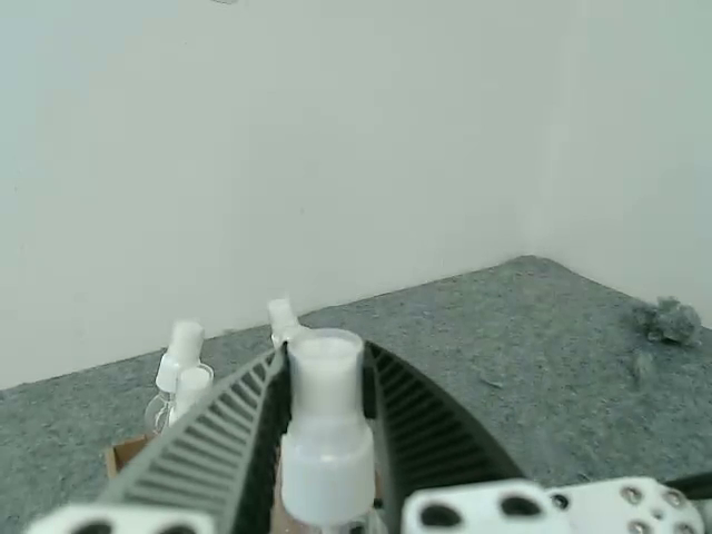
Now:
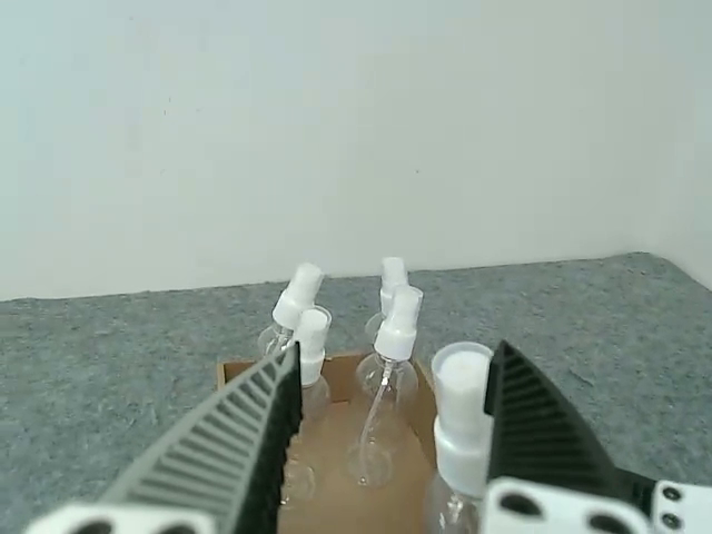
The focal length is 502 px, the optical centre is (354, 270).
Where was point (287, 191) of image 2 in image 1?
[171, 251]
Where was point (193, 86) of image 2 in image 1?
[46, 156]
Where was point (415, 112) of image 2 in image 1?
[290, 155]
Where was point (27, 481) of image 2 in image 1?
out of view
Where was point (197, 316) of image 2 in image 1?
[85, 401]
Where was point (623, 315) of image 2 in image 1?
[518, 316]
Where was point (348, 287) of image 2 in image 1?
[253, 338]
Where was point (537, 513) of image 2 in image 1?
on the gripper
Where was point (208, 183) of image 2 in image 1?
[80, 255]
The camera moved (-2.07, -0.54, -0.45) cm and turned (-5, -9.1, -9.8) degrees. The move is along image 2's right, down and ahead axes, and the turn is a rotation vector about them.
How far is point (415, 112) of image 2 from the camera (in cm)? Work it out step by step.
In image 1: (290, 155)
Lens distortion: small
Corrected for the turn = (290, 155) rotated by (5, 9.1, 9.8) degrees = (394, 106)
Disparity in x = 394 - 415 = -21 px
Pixels from centre = 394 - 354 = 40 px
Depth = (focal length * move right - pixels from centre * move ahead) / disparity = (502 * (-2.07) - 40 * (-0.45)) / (-21) = (-1039.14 - (-18)) / (-21) = -1021.14 / (-21) = 48.6 cm
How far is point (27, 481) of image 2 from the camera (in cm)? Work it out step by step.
In image 1: out of view, so can't triangulate
Depth by eye: about 29.9 cm
